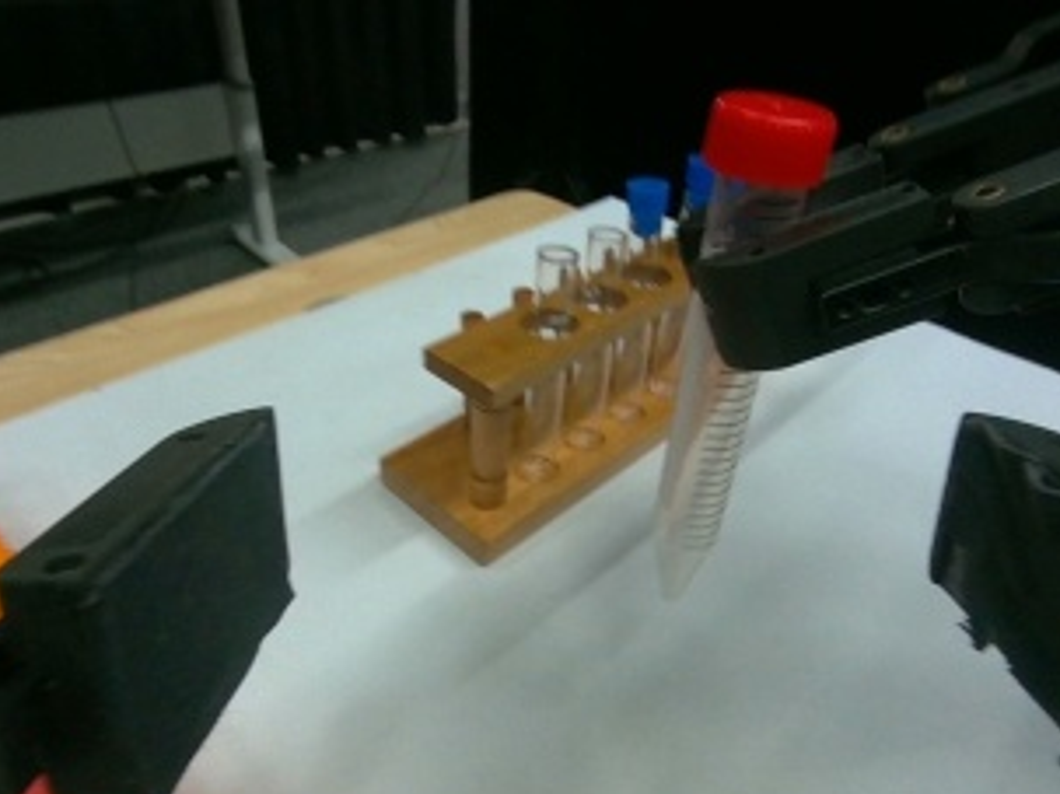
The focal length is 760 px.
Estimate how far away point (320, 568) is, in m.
0.293
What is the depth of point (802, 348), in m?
0.135
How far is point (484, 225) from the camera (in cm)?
59.9
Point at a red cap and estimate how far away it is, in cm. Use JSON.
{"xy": [771, 131], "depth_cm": 12.3}
